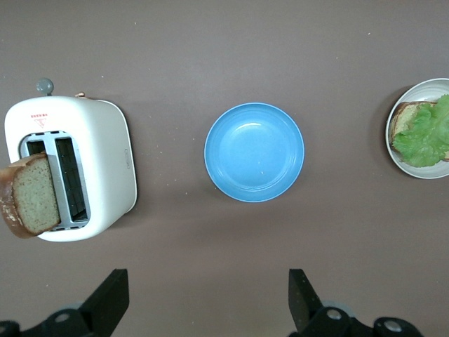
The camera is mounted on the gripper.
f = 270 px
Which direction, right or left, would a robot push the blue plate at [255, 143] to get it to the bread slice at [29, 205]?
A. left
B. right
Answer: A
In which vertical direction within the image would the gripper move away from the blue plate at [255, 143]?
A. down
B. up
Answer: A
Is the white toaster at [81, 133] more than 70 centimetres distant from the gripper fingertips along a straight line?
A. Yes
B. No
Answer: B
in the photo, does the bread slice at [29, 205] have to go down or up to get to the white toaster at [81, 133]?
A. down
B. up
Answer: B
To get to the bread slice at [29, 205], which way along the depth axis does the blue plate at [255, 143] move, closer to the camera or farther from it?
A. closer
B. farther
Answer: A
